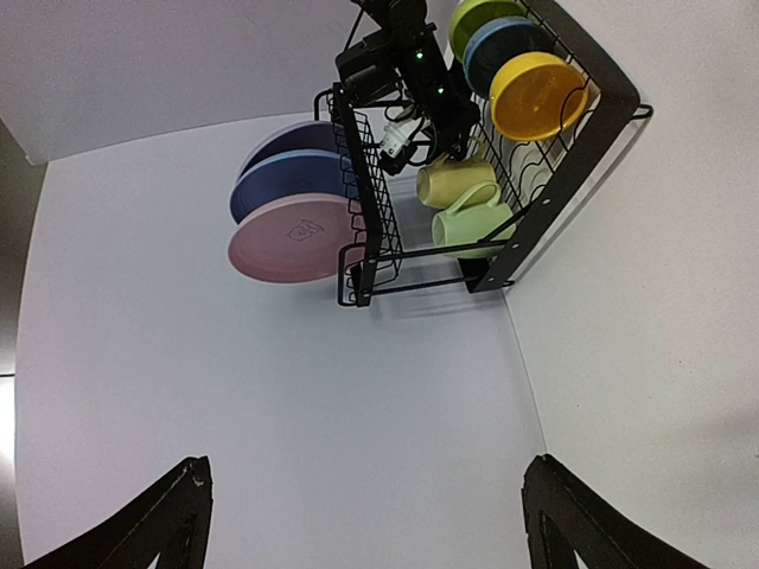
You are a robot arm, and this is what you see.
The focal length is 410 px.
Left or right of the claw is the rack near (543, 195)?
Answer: Right.
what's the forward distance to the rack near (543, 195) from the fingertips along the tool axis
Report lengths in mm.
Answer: 324 millimeters.
